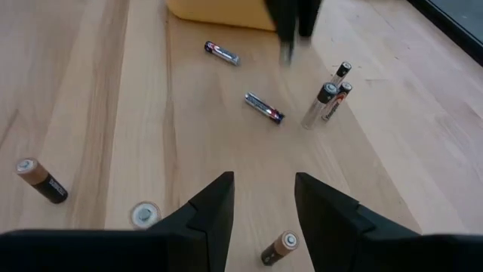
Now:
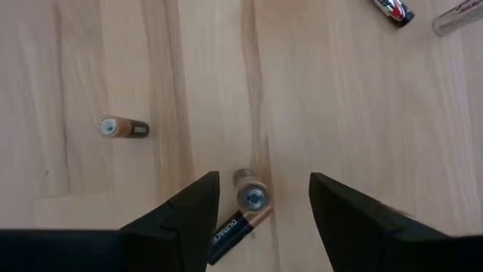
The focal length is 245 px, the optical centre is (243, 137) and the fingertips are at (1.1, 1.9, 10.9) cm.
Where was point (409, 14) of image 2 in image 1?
[281, 115]
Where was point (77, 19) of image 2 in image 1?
[31, 116]
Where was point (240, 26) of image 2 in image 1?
[162, 122]
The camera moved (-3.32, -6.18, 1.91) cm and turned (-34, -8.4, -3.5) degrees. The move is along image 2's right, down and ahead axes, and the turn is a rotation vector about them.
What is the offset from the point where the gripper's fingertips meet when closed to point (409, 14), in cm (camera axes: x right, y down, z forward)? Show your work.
In image 1: (281, 115)
Lens distortion: small
Corrected for the turn = (281, 115) rotated by (34, 8.4, 3.5) degrees = (344, -63)
Shift in y = -63 - 14 = -77 px
Pixels from centre = -63 - 137 = -200 px
Depth = (focal length × move down - pixels from centre × move ahead) / shift = (245 × (-6.18) - (-200) × 1.91) / (-77) = (-1514.1 - (-382)) / (-77) = -1132.1 / (-77) = 14.7 cm
Right of the camera ≈ 10.1 cm
Down from the camera ≈ -7.5 cm
From the fingertips = (right, down, depth) - fingertips = (10.1, -7.5, 14.7) - (1.1, 1.9, 10.9) = (9.0, -9.4, 3.8) cm
Between the fingers? no
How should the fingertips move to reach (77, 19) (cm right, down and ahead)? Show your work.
In image 1: (31, 116)
Lens distortion: small
Corrected for the turn = (31, 116) rotated by (34, 8.4, 3.5) degrees = (47, -62)
Shift in y = -62 - 19 = -81 px
Pixels from centre = -62 - 137 = -199 px
Depth = (focal length × move down - pixels from centre × move ahead) / shift = (245 × (-6.18) - (-199) × 1.91) / (-81) = (-1514.1 - (-380.09)) / (-81) = -1134.01 / (-81) = 14.0 cm
Right of the camera ≈ -9.7 cm
Down from the camera ≈ -6.8 cm
From the fingertips = (right, down, depth) - fingertips = (-9.7, -6.8, 14.0) - (1.1, 1.9, 10.9) = (-10.8, -8.7, 3.1) cm
Between the fingers? no
